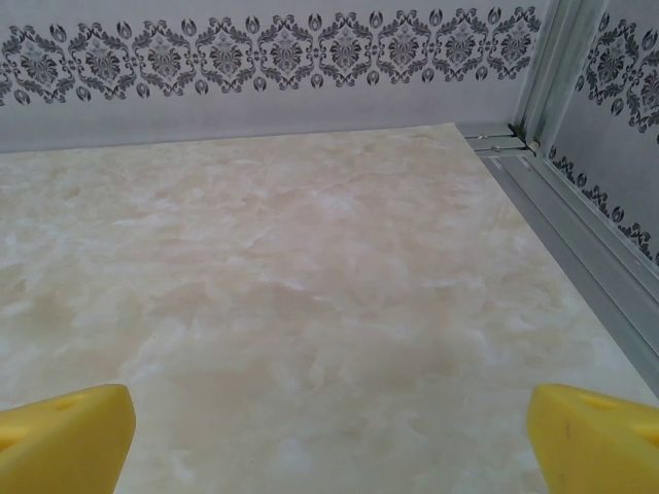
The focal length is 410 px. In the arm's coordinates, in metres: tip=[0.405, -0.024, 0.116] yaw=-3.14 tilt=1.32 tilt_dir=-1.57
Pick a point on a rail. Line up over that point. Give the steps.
Rail: at (577, 247)
Spot straight below the gripper: below the image
Gap right in the image ≈ 0.238 m
Gap up in the image ≈ 0.246 m
Image right, in the arm's axes = (cos(yaw), sin(yaw)) = (cos(-3.14), sin(-3.14)) = (-1.000, -0.002)
Image up, in the arm's axes = (-sin(yaw), cos(yaw)) = (0.002, -1.000)
Move = gap right · image right + gap up · image up = 0.238 · (-1.000, -0.002) + 0.246 · (0.002, -1.000) = (-0.238, -0.246) m
Goal = tip + move = (0.405, -0.024) + (-0.238, -0.246) = (0.167, -0.270) m
Length of the move = √((-0.238)² + (-0.246)²) = 0.342 m
Lined up to begin with (within 0.02 m)? 0.342 ≥ 0.02, so no
